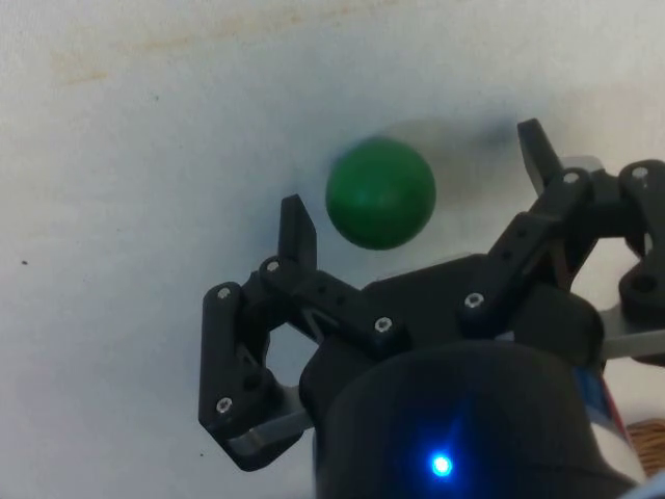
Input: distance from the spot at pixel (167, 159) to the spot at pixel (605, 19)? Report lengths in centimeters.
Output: 17.8 cm
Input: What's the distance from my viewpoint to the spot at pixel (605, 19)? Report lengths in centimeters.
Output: 22.4 cm
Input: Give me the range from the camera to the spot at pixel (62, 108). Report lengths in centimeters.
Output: 25.9 cm
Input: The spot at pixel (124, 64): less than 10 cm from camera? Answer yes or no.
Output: no
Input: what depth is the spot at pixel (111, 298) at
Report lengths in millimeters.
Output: 332 mm
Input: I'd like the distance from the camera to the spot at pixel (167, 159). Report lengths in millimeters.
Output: 272 mm
